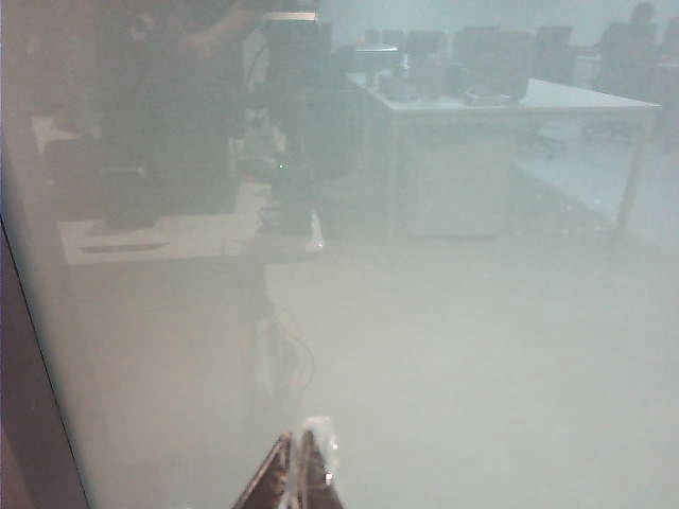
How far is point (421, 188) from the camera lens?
1.070ft

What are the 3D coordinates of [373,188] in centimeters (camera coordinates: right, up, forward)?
(1.9, 4.3, 32.3)

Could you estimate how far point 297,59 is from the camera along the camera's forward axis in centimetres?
28.7

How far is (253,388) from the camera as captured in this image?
1.249 feet

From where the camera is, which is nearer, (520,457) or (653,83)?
(653,83)

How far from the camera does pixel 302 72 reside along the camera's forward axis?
11.42 inches

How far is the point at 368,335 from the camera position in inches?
14.54

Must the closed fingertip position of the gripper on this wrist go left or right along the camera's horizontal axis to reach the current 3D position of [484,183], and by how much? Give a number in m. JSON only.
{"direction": "right", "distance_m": 0.103}

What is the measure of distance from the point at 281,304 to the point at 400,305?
0.09m

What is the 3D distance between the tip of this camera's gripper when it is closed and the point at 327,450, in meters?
0.35

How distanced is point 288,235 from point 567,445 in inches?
12.48

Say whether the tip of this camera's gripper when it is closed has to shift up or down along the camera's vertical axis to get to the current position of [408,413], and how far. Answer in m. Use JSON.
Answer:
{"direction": "down", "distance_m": 0.097}

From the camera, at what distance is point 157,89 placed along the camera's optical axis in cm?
28.7

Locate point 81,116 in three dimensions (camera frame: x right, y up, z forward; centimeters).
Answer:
(-15.8, 8.2, 28.9)

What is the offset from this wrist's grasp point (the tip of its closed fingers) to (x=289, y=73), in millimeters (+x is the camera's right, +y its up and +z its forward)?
(-25, 145, 194)

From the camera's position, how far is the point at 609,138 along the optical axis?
0.33m

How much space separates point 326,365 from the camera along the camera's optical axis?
1.238 feet

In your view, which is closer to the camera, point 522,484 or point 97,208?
point 97,208

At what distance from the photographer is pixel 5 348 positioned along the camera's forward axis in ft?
1.09

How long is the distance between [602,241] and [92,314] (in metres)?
0.37

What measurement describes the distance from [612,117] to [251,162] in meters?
0.24

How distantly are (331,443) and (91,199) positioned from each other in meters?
0.27

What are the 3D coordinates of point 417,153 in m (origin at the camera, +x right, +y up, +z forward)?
(0.047, 0.065, 0.316)

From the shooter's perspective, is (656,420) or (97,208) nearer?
(97,208)

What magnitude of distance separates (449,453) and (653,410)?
18.2 centimetres
